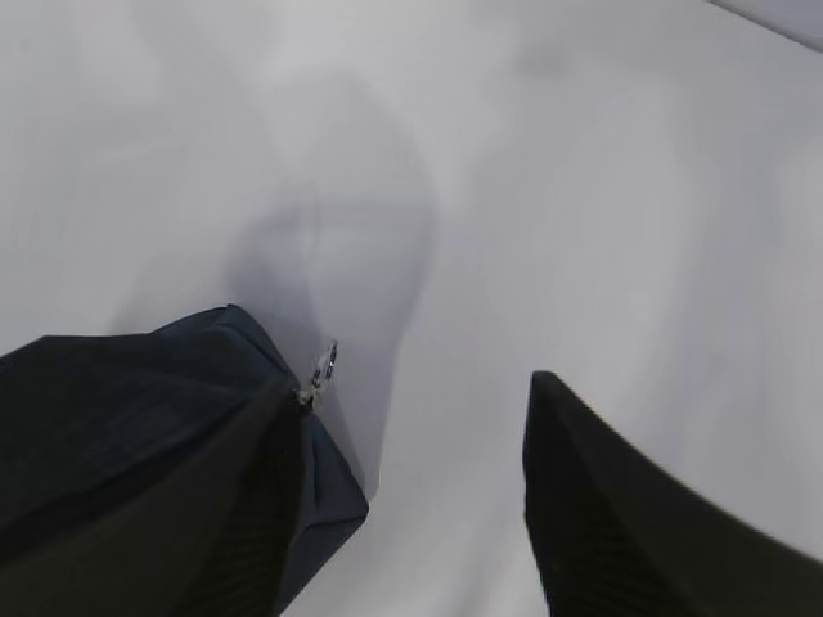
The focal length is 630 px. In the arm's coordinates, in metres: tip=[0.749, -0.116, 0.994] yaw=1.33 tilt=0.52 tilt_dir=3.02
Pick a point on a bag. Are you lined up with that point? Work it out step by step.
Bag: pixel (175, 482)
Spot straight below the gripper: (427, 367)
Error right in the picture: about -0.028 m
Error up in the picture: about -0.004 m
Picture right, in the arm's axes = (cos(yaw), sin(yaw)) = (cos(1.33), sin(1.33)) = (0.238, 0.971)
Picture up, in the arm's axes = (-sin(yaw), cos(yaw)) = (-0.971, 0.238)
Move = error right * picture right + error up * picture up = -0.028 * (0.238, 0.971) + (-0.004) * (-0.971, 0.238) = (-0.003, -0.028) m
Target = tip + move = (0.749, -0.116) + (-0.003, -0.028) = (0.746, -0.144) m
Length of the move = sqrt((-0.003)^2 + (-0.028)^2) = 0.028 m
Lined up (within 0.02 m)? 0.028 >= 0.02, so no
